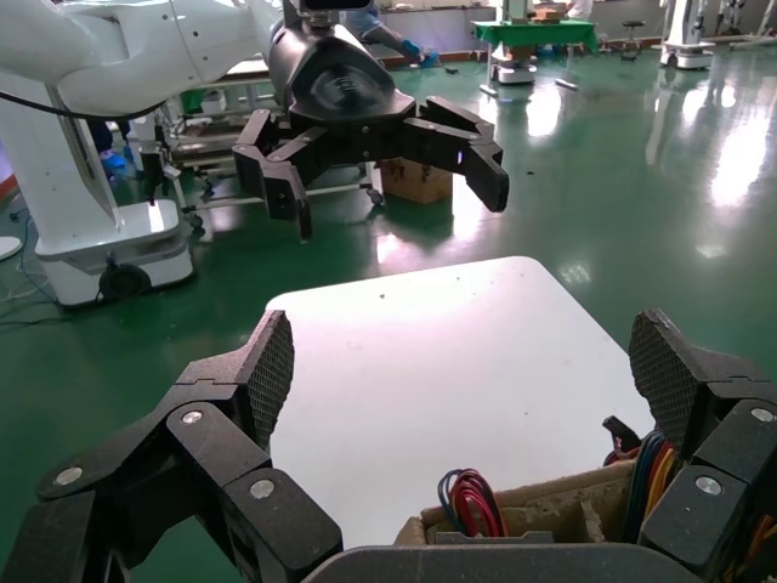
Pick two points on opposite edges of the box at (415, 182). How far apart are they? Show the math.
Physical size ≈ 45.4 cm
Opposite edges: (381, 173), (452, 192)
Apparent size = √((452 − 381)² + (192 − 173)²) = 73 px
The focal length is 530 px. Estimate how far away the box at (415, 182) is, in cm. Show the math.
Distance from the camera = focal length × physical size ÷ apparent size = 530 × 45.4 ÷ 73 = 329.6 cm
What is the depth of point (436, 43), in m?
7.093
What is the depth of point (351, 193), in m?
3.345
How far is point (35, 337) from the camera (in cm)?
216.1
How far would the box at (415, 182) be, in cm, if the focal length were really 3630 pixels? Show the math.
Distance from the camera = focal length × physical size ÷ apparent size = 3630 × 45.4 ÷ 73 = 2257.6 cm
